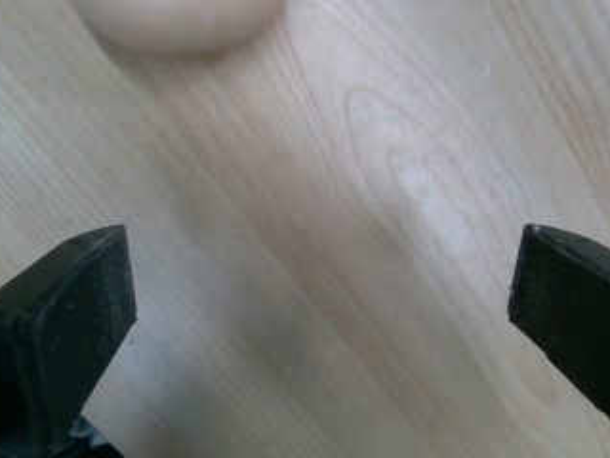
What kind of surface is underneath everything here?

A light wood-grain surface

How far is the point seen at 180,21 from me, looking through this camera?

About 103 mm

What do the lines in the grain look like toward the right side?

They curve into long, nested loops that run diagonally.

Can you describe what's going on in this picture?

Two dark gripper fingers reach in from the left and right edges, with an empty gap between them. Below them is a pale wood-grain surface, and a smooth, rounded beige object is partly visible at the top left.

